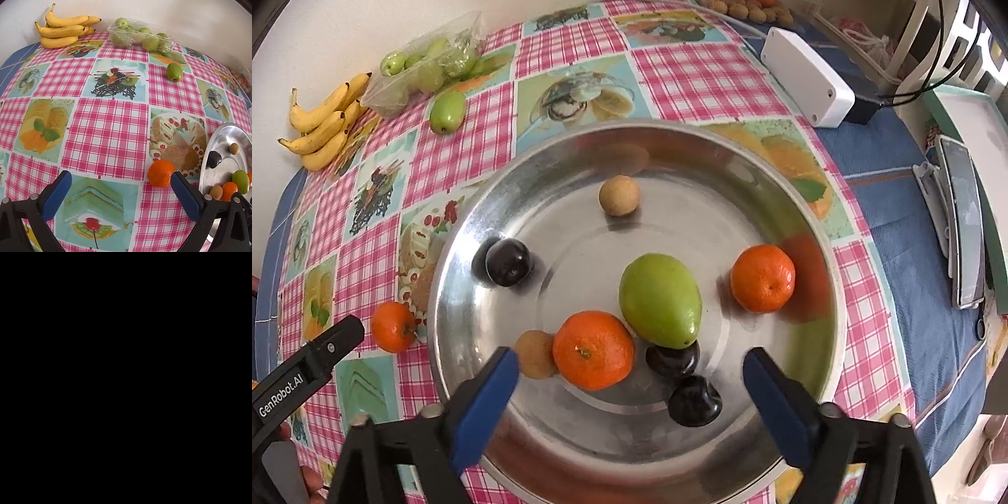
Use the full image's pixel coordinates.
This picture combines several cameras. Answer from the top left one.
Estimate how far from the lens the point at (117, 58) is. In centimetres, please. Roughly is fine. The point at (117, 58) sits about 25 centimetres away.
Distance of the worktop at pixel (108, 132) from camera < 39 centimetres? Yes
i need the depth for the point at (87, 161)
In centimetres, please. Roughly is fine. Somewhere near 16 centimetres.
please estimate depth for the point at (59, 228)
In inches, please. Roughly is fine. The camera is 4 inches from the point at (59, 228).
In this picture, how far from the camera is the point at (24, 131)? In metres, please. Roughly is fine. Maybe 0.16 metres.
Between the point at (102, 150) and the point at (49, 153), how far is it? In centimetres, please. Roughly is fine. The distance is about 9 centimetres.
